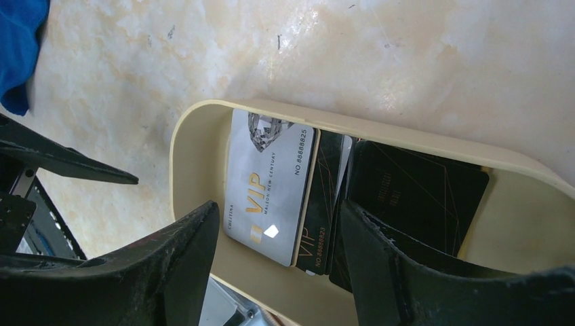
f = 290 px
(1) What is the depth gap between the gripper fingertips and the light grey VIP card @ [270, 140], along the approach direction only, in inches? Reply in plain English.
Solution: In the gripper's forward direction, the gap from the tips to the light grey VIP card @ [270, 140] measures 1.4 inches.
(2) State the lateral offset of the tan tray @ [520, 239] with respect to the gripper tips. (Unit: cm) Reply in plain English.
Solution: The sideways correction needed to align the end effector with the tan tray @ [520, 239] is 10.1 centimetres right.
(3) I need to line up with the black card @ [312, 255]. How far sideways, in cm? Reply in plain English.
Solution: The left-right offset of the black card @ [312, 255] with respect to the end effector is 1.8 centimetres right.
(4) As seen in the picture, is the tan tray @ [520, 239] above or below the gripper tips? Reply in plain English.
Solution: The tan tray @ [520, 239] appears below the gripper tips in the picture.
